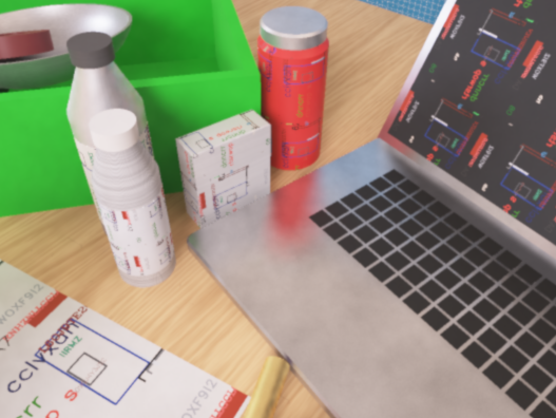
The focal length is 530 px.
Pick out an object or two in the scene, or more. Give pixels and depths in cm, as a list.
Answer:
- box (225, 166): 45.2 cm
- bowl (35, 19): 57.8 cm
- jar (293, 83): 46.5 cm

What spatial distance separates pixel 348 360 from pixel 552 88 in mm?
284

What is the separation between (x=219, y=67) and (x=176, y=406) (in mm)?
431

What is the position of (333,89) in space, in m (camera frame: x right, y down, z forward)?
(0.069, -0.148, 0.655)

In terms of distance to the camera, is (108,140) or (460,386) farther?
(460,386)

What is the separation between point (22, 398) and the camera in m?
0.373

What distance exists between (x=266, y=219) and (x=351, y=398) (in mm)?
177

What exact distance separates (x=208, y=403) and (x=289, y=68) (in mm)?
274

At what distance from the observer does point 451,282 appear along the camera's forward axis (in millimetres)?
429

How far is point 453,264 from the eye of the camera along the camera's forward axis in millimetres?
442

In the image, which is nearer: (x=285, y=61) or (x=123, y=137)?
(x=123, y=137)

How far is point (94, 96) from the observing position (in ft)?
1.241

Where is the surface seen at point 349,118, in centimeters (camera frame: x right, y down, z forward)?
(8.3, -10.4, 61.1)

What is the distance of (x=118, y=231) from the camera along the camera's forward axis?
0.394 metres

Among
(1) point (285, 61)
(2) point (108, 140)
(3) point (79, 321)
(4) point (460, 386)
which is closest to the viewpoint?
(2) point (108, 140)

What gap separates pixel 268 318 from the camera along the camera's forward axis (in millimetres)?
406

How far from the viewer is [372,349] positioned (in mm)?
387

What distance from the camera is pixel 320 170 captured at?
52.7cm
